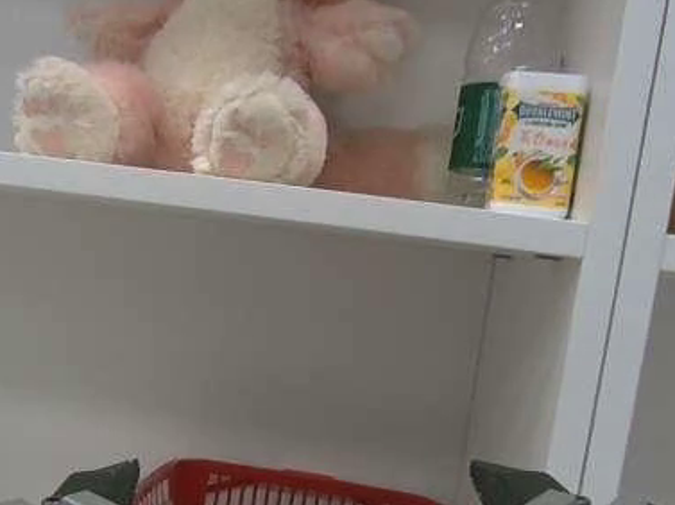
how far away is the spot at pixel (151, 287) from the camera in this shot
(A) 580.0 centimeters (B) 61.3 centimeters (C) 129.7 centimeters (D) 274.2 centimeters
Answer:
(B) 61.3 centimeters
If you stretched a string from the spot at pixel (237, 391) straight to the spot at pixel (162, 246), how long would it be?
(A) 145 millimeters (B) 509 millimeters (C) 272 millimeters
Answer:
(A) 145 millimeters
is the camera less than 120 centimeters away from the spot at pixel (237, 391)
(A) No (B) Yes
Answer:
(B) Yes
